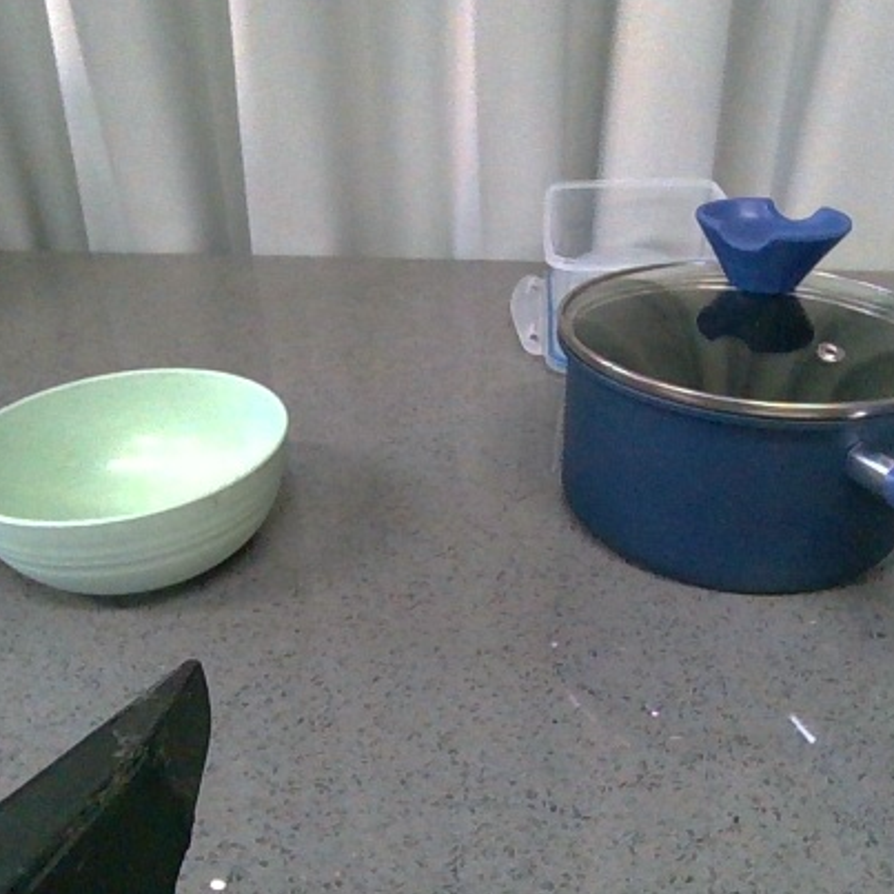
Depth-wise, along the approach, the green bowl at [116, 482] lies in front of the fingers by 0.290 m.
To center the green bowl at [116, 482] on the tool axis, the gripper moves 0.186 m left and 0.139 m down.
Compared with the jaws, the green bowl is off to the left.
